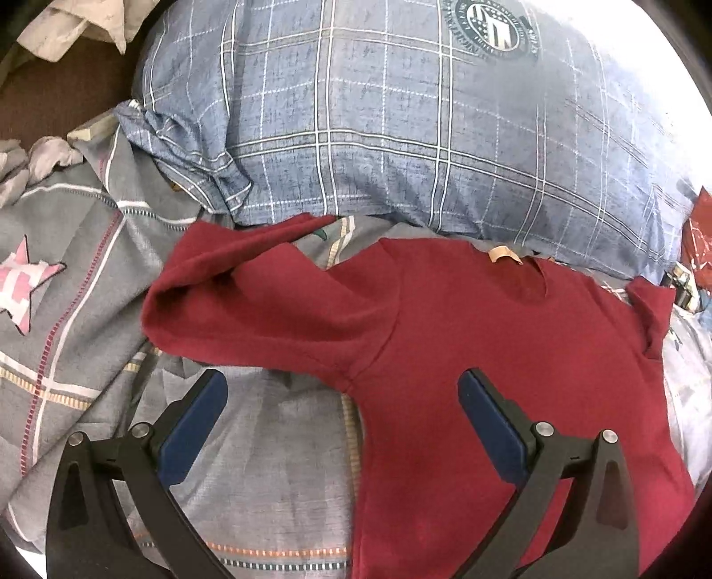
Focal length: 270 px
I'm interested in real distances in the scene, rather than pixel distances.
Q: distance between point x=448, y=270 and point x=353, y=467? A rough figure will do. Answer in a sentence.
As the crow flies, point x=448, y=270 to point x=353, y=467 is 19 centimeters.
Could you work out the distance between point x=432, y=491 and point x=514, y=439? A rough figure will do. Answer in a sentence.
Measured point to point, point x=432, y=491 and point x=514, y=439 are 9 centimeters apart.
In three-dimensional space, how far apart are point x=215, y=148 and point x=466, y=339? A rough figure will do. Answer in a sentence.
The segment joining point x=215, y=148 and point x=466, y=339 has a length of 33 centimeters.
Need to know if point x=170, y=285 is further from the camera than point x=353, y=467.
yes
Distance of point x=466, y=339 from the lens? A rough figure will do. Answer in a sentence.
The distance from the camera to point x=466, y=339 is 18 centimeters.
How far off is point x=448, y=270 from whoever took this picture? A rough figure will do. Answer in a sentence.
The picture puts point x=448, y=270 at a depth of 25 centimeters.
